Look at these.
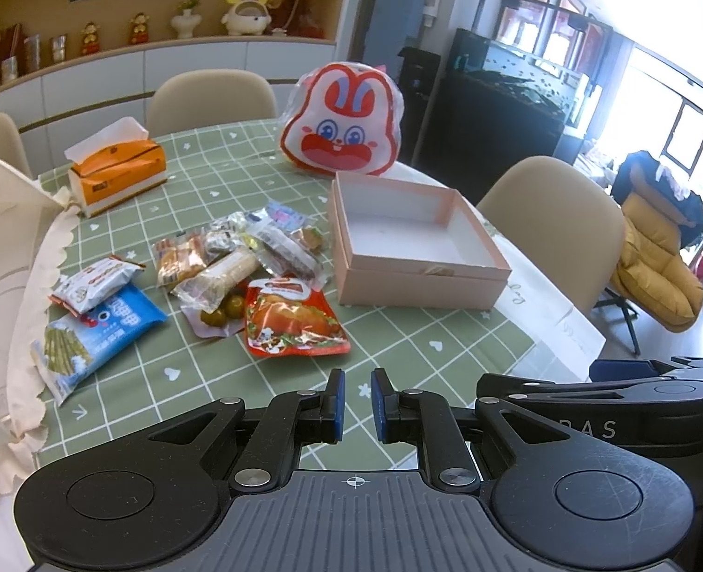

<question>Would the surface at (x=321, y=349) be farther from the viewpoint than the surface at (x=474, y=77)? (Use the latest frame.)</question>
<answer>No.</answer>
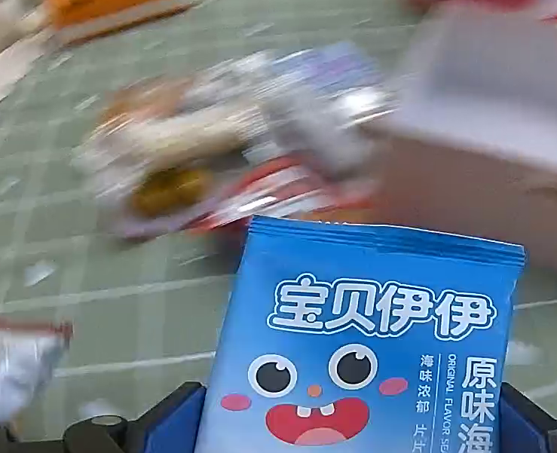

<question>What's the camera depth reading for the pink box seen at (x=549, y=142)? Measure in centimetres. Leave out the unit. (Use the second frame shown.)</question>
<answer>37.1</answer>
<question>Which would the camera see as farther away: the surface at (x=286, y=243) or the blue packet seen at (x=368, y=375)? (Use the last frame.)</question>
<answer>surface at (x=286, y=243)</answer>
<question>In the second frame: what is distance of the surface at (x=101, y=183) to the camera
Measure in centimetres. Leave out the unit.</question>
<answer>32.1</answer>
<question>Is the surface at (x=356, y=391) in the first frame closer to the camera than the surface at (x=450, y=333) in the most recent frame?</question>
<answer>No.</answer>
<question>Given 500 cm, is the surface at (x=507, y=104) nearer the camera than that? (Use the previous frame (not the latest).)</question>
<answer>Yes.</answer>
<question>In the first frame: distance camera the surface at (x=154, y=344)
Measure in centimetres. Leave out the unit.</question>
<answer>30.1</answer>
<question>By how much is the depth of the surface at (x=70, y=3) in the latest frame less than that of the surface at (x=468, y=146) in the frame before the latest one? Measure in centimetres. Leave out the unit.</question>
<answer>169.9</answer>
